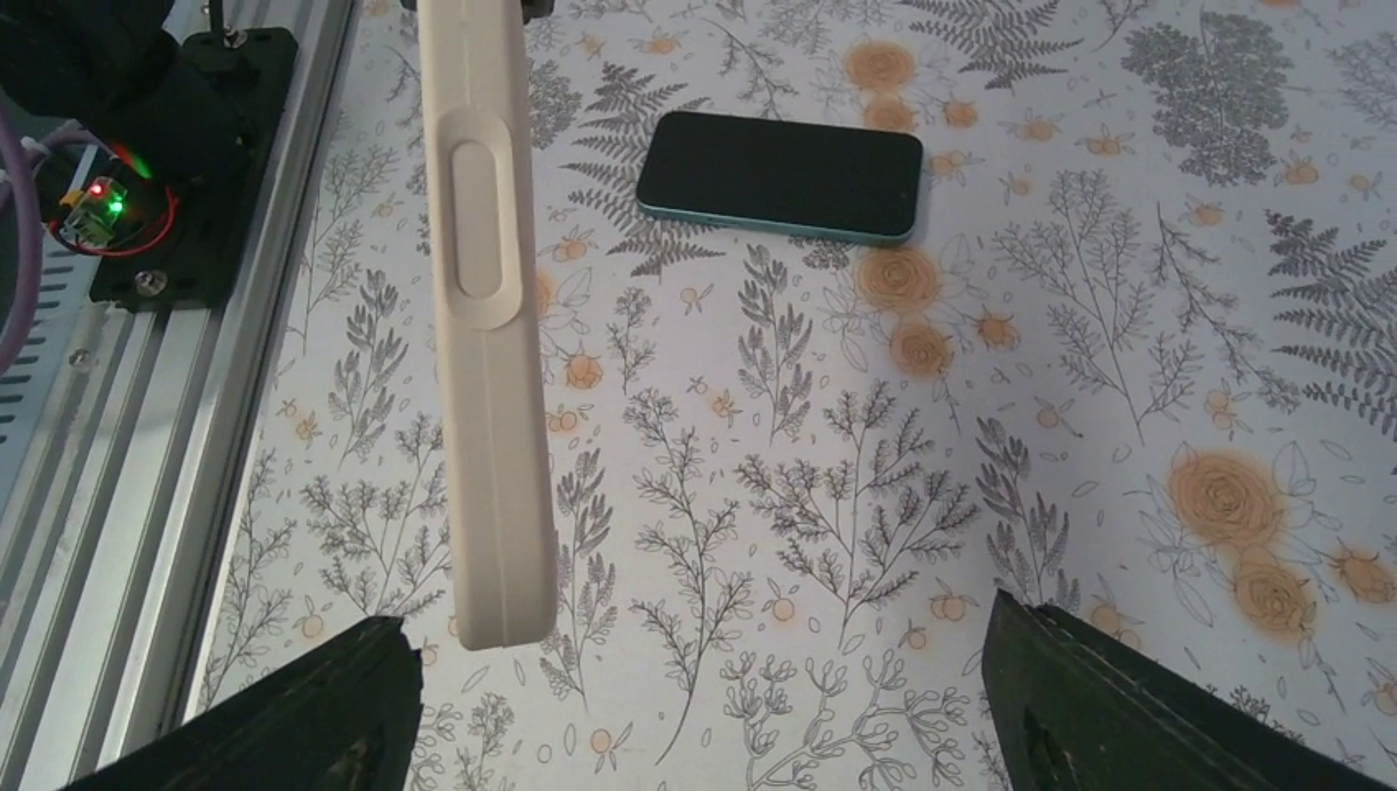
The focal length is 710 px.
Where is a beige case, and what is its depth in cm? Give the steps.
Position in the image: (516, 589)
Endpoints: (437, 325), (535, 319)
Size in pixels = sqrt((535 - 437)^2 + (325 - 319)^2) = 98 px
Physical size: about 1.1 cm
Depth = focal length * physical size / size in pixels = 710 * 1.1 / 98 = 8.0 cm
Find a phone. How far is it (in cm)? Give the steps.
Position in the image: (798, 180)
Endpoints: (645, 162), (920, 193)
Size in pixels = sqrt((920 - 645)^2 + (193 - 162)^2) = 277 px
Physical size: about 14.7 cm
Depth = focal length * physical size / size in pixels = 710 * 14.7 / 277 = 37.7 cm
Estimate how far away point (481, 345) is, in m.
0.082
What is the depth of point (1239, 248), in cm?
34.9
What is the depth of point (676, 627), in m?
0.295
